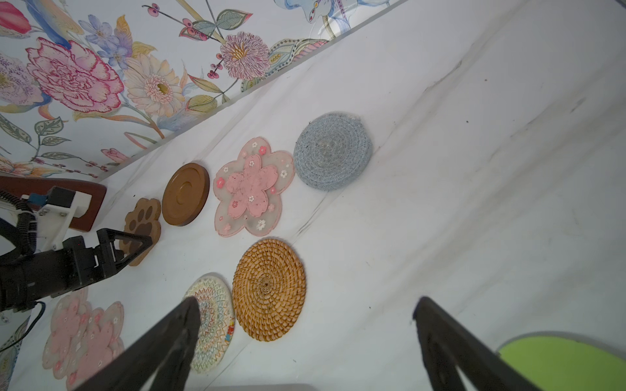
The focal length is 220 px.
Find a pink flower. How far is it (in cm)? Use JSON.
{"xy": [244, 50], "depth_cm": 39.8}
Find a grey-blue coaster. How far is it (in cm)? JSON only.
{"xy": [333, 144], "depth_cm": 28.8}
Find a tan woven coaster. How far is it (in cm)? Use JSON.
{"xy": [268, 281], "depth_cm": 27.1}
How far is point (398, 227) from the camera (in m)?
0.23
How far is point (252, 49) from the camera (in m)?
0.40
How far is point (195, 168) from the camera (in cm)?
39.8
